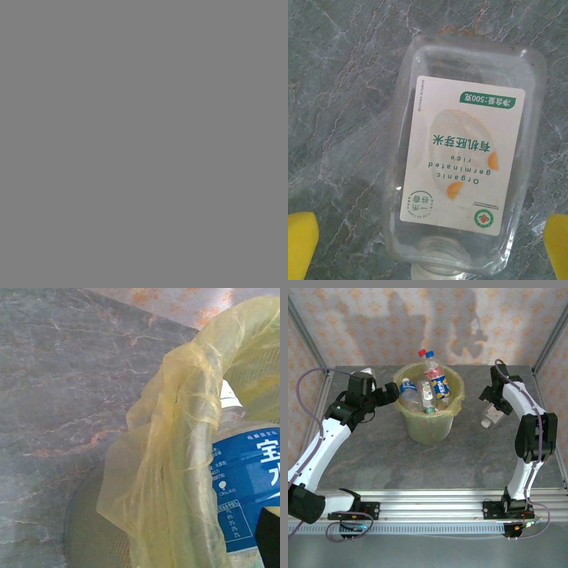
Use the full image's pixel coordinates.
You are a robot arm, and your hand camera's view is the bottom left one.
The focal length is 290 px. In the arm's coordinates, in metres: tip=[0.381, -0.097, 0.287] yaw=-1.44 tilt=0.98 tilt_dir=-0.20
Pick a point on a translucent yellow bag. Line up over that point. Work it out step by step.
Translucent yellow bag: at (171, 458)
Spot straight below the gripper: (7, 546)
Gap right in the picture ≈ 0.032 m
Gap up in the picture ≈ 0.027 m
Picture right, in the arm's axes = (cos(yaw), sin(yaw)) = (cos(-1.44), sin(-1.44)) = (0.130, -0.991)
Picture up, in the arm's axes = (-sin(yaw), cos(yaw)) = (0.991, 0.130)
Move = gap right × picture right + gap up × picture up = 0.032 × (0.130, -0.991) + 0.027 × (0.991, 0.130) = (0.031, -0.028) m
New position = tip + move = (0.381, -0.097) + (0.031, -0.028) = (0.412, -0.125) m
Length of the move = √(0.031² + (-0.028)²) = 0.042 m
Lined up before moving (within 0.02 m)? 0.042 ≥ 0.02, so no
